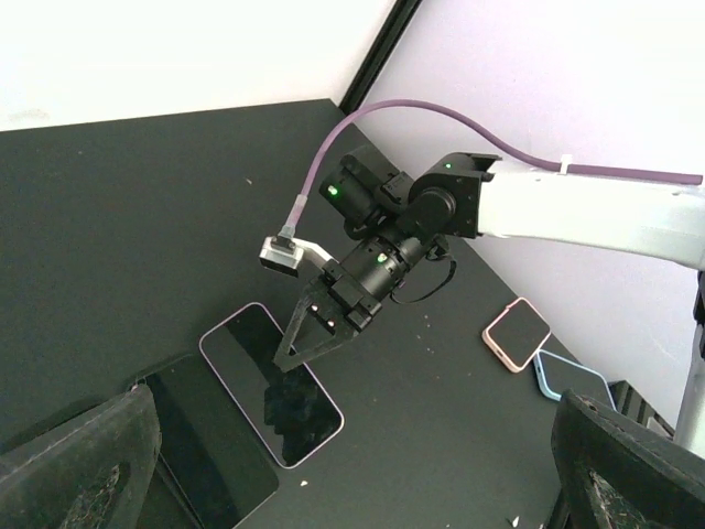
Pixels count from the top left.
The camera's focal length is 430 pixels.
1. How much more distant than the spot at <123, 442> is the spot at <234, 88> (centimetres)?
56.0 cm.
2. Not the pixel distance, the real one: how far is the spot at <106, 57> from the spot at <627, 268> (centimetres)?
77.5 cm.
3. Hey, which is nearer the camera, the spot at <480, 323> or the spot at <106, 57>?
The spot at <106, 57>.
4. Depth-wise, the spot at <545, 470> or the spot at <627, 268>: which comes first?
The spot at <545, 470>.
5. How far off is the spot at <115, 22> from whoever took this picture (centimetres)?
44.8 cm.
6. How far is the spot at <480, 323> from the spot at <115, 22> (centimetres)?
59.2 cm.
